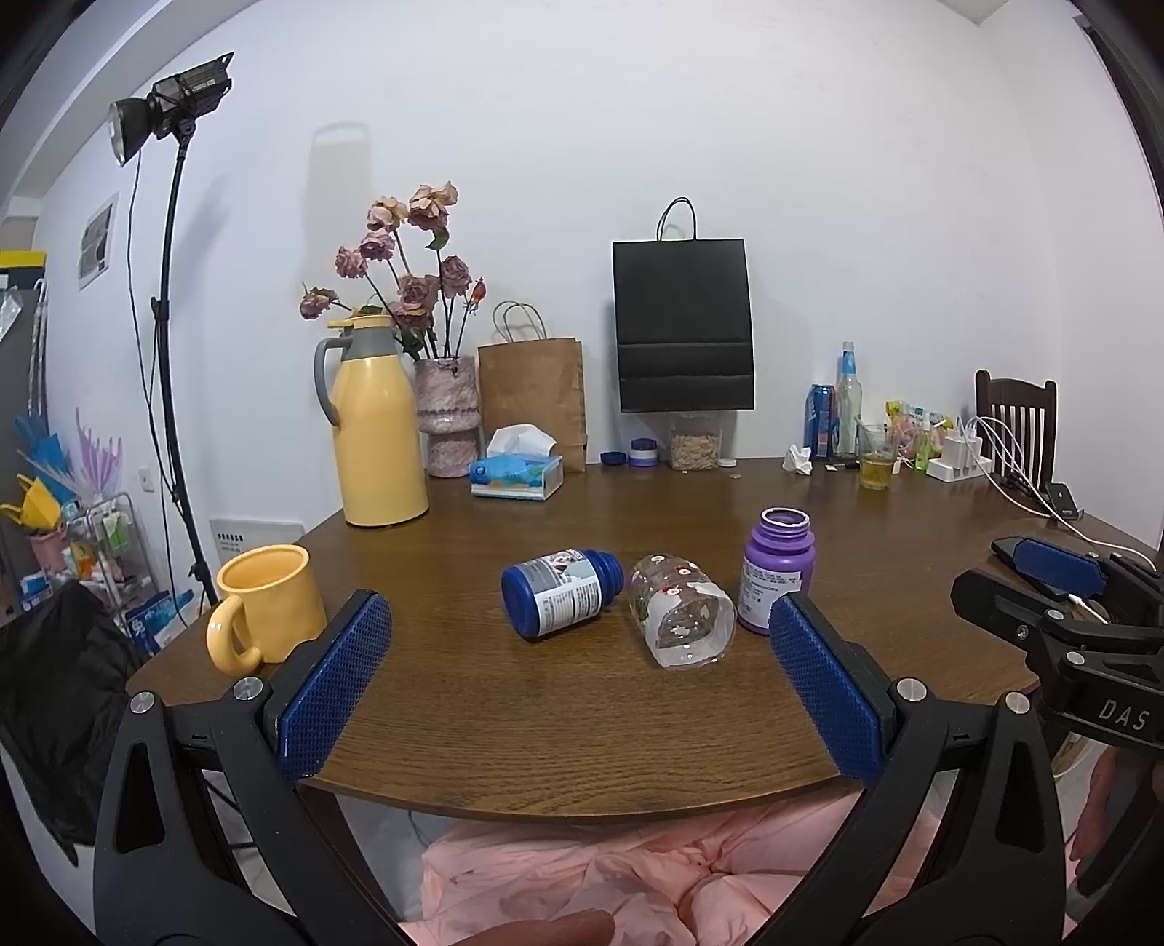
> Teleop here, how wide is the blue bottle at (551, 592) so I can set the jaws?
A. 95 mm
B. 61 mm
B
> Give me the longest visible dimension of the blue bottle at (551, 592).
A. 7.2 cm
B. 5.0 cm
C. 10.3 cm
C
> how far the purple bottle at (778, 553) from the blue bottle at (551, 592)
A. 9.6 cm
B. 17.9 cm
B
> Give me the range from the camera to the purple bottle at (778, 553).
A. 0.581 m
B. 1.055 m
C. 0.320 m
C
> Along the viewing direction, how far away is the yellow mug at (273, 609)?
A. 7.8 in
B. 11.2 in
B
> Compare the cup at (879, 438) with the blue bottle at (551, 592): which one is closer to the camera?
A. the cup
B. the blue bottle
B
